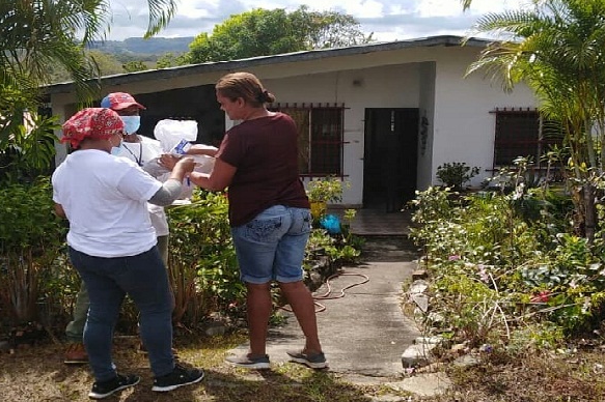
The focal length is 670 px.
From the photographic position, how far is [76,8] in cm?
564

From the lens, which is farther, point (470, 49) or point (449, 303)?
point (470, 49)

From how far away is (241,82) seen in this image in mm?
3457

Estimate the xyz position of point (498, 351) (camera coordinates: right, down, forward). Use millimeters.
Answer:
(1076, 829, 3684)

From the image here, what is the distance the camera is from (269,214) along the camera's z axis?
11.5 feet

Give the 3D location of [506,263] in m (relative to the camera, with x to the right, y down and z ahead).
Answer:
(1.73, 0.53, 5.69)

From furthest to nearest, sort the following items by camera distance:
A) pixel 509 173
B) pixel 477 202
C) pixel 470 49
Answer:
pixel 470 49
pixel 477 202
pixel 509 173

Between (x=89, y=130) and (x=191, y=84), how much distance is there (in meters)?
8.32

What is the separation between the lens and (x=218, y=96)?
11.6ft

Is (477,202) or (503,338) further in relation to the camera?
(477,202)

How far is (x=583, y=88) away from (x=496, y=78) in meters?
4.71

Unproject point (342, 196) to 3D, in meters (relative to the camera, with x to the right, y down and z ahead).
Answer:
(0.73, -0.08, 12.13)

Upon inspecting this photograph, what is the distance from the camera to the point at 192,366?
12.5ft

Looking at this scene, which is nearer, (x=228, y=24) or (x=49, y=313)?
(x=49, y=313)

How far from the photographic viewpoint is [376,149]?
1427 centimetres

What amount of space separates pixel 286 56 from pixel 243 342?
6766 millimetres

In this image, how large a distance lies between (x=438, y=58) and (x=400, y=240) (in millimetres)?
3122

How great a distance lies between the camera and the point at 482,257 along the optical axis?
5852 millimetres

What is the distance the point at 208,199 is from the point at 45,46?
1.86 m

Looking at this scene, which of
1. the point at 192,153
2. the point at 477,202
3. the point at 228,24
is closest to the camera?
the point at 192,153

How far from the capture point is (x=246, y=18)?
39.5 metres

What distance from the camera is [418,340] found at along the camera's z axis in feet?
14.1

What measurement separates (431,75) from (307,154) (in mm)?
2541
